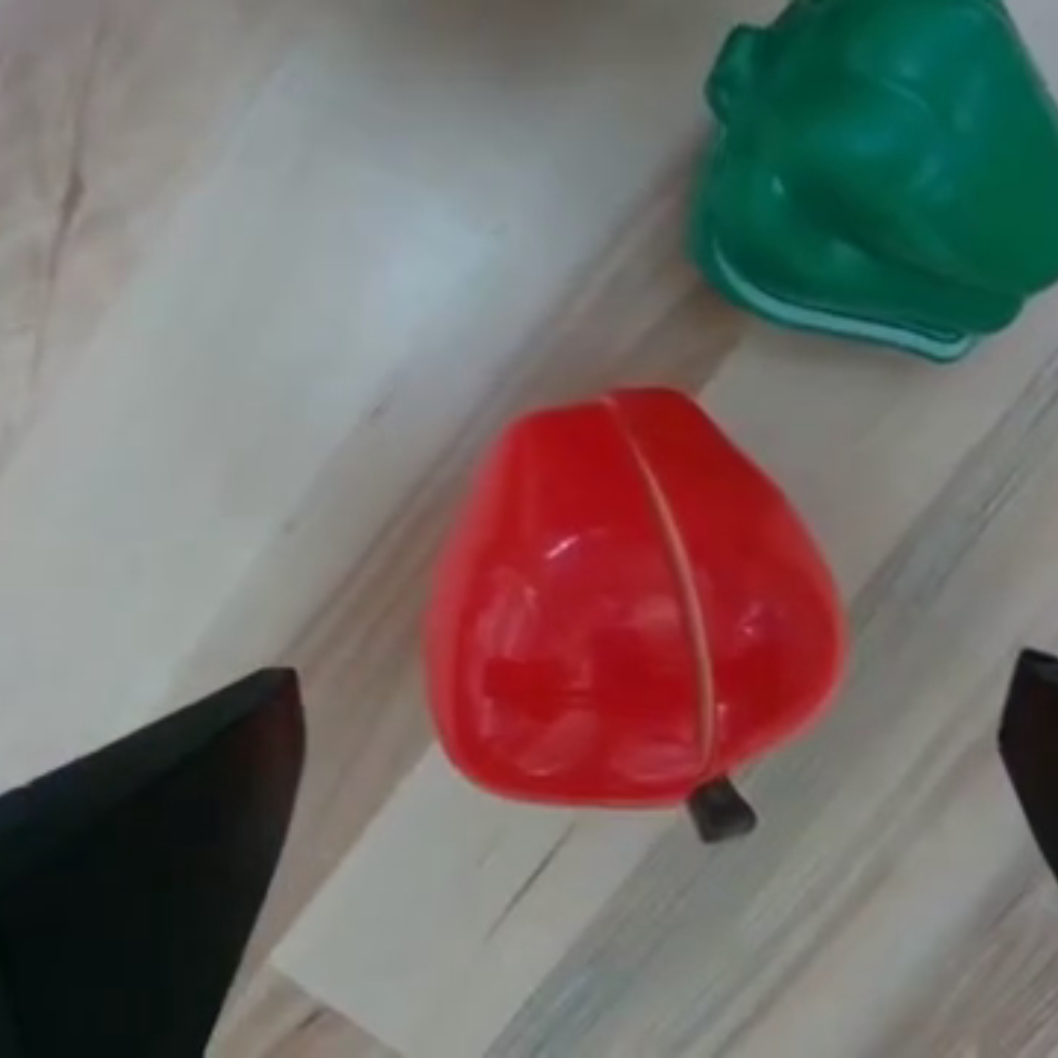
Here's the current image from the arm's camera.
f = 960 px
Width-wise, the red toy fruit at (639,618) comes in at 5.6 cm.
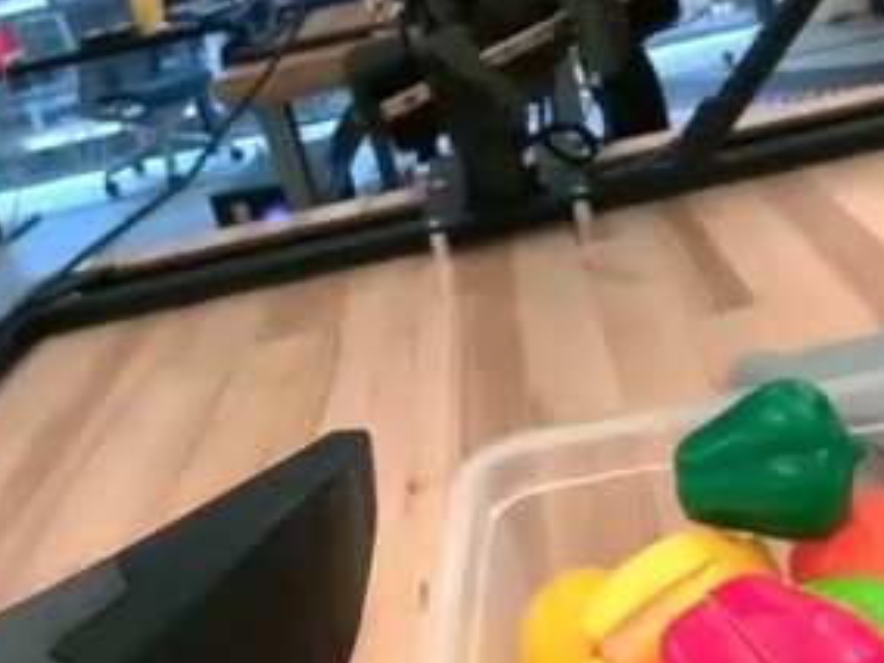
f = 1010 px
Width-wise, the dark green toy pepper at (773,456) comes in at 5.3 cm.
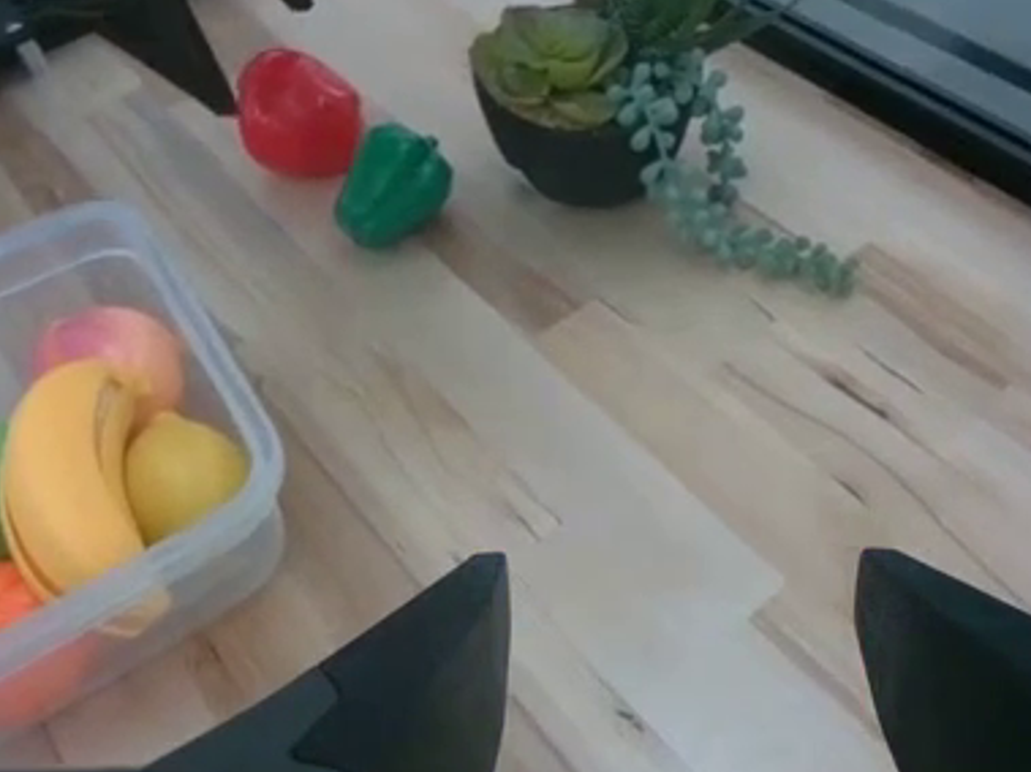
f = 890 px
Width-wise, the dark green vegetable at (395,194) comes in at 4.1 cm.
